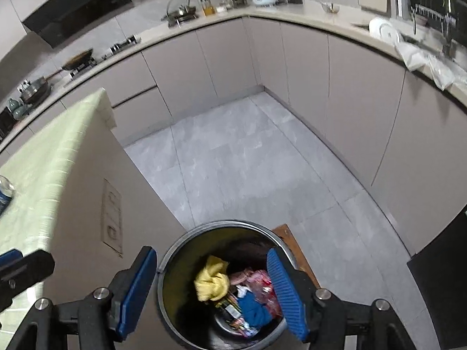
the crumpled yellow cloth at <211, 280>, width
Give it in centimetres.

Approx. 7.5 cm

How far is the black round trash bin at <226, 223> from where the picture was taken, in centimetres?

Approx. 39.1 cm

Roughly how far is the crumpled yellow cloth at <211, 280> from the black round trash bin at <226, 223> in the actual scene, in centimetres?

Approx. 14.7 cm

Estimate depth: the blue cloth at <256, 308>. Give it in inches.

Approx. 16.2 in

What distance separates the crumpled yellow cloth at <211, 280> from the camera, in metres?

Approx. 0.445 m

